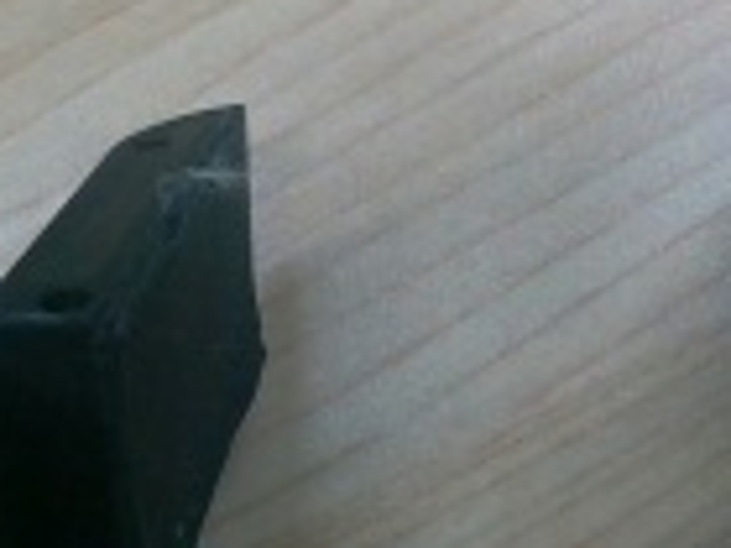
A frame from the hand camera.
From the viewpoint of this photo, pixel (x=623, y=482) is 10.1 cm away.
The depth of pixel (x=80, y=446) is 7.0 cm.
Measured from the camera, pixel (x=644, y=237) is 11.0 cm away.
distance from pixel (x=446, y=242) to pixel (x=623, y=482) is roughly 2.8 cm
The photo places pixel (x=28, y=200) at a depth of 11.7 cm.
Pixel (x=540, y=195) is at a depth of 11.3 cm.
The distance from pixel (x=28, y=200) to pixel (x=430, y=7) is 4.7 cm.
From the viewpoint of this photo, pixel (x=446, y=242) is 11.2 cm away.
